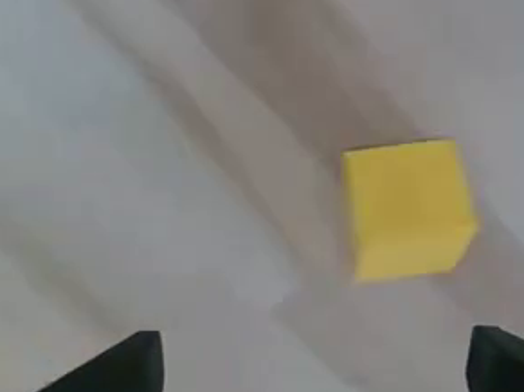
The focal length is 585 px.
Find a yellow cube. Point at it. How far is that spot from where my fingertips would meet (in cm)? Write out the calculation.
Where the fingertips would meet: at (314, 354), depth ≈ 10.9 cm
Yellow cube: at (408, 205), depth ≈ 16.7 cm
Ahead = object depth - fingertip depth = 16.7 - 10.9 = 5.8 cm
Right of the fingertips ≈ 3.2 cm
Down from the fingertips ≈ -3.3 cm
Distance = √(ahead² + right² + down²) = √(5.8² + 3.2² + (-3.3)²) = 7.4 cm
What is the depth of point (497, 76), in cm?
16.7
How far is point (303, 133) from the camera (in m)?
0.170
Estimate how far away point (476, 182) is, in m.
0.177
